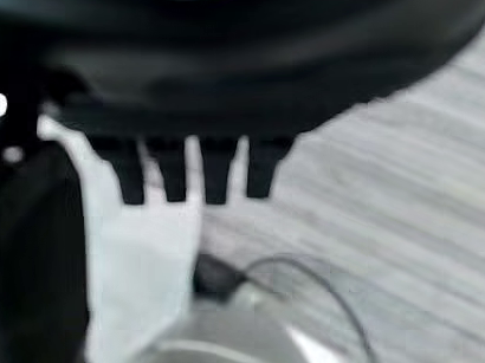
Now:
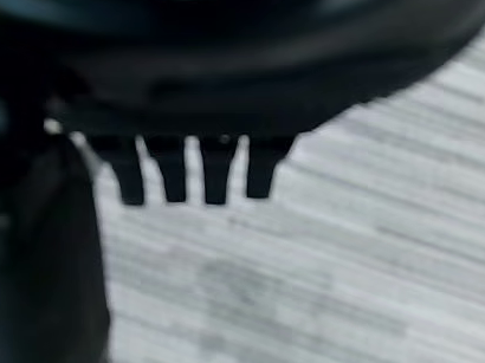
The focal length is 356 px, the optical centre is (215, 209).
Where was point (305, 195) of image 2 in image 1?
hidden
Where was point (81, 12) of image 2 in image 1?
on the gripper
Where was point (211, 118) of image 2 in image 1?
on the gripper
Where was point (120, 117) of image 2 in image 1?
on the gripper
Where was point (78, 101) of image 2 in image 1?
on the gripper
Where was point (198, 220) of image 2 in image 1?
hidden
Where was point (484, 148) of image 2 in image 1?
out of view
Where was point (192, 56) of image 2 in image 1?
on the gripper
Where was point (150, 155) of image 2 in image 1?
on the gripper
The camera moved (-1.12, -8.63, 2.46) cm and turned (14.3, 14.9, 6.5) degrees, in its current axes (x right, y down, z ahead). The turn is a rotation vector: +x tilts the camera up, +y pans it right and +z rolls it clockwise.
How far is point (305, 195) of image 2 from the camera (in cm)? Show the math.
Match in image 1: hidden, so can't triangulate
Depth by eye ≈ 66.9 cm
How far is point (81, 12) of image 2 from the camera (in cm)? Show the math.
Match in image 1: it moves with the camera, so can't triangulate
Depth by eye ≈ 4.4 cm
